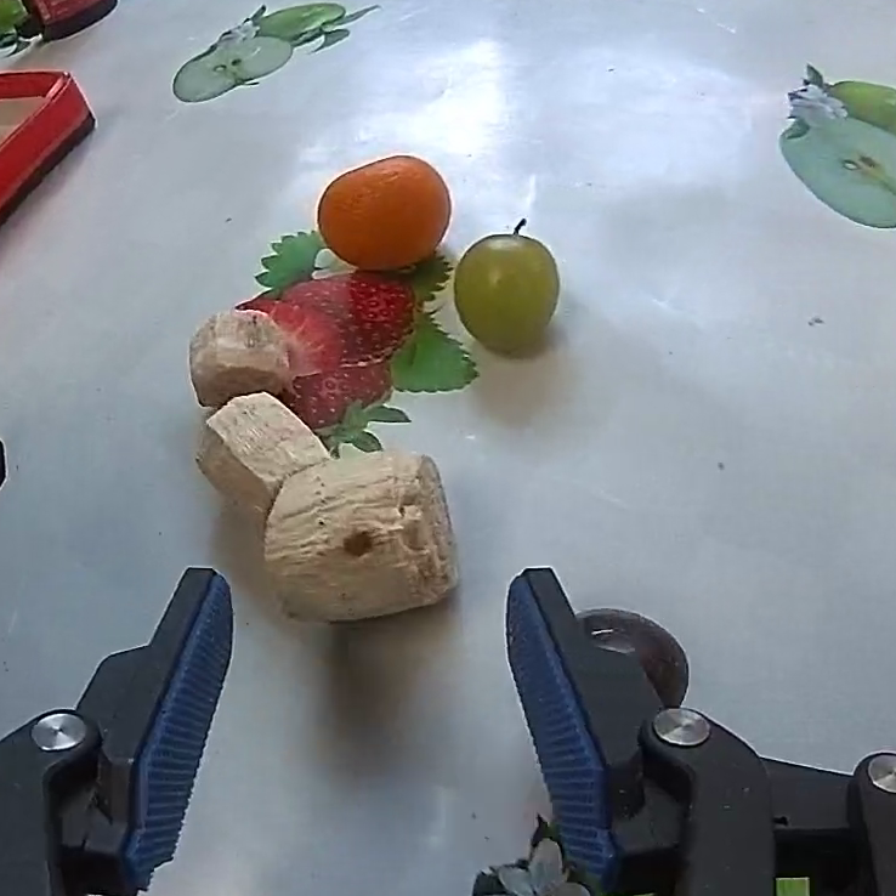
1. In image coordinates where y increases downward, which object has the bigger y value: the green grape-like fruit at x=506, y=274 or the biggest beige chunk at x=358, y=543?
The biggest beige chunk
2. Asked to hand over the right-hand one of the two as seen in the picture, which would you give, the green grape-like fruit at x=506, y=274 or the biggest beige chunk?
The green grape-like fruit
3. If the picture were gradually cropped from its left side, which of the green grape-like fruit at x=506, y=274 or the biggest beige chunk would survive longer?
The green grape-like fruit
